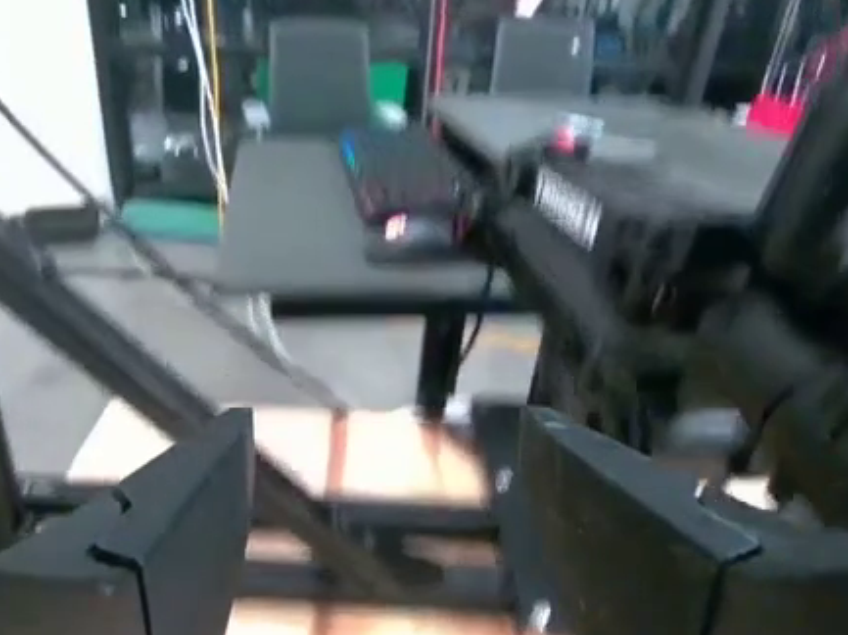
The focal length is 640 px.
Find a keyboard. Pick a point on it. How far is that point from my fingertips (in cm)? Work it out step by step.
Where the fingertips would meet: pixel (394, 430), depth ≈ 10.9 cm
Keyboard: pixel (408, 183), depth ≈ 77.0 cm
Forward = object depth − fingertip depth = 77.0 − 10.9 = 66.1 cm
Right of the fingertips ≈ 8.1 cm
Down from the fingertips ≈ -18.6 cm
Total distance = √(forward² + right² + down²) = √(66.1² + 8.1² + (-18.6)²) = 69.1 cm
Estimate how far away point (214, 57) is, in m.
3.112
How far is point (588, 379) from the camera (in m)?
0.324
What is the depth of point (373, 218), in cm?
68.9
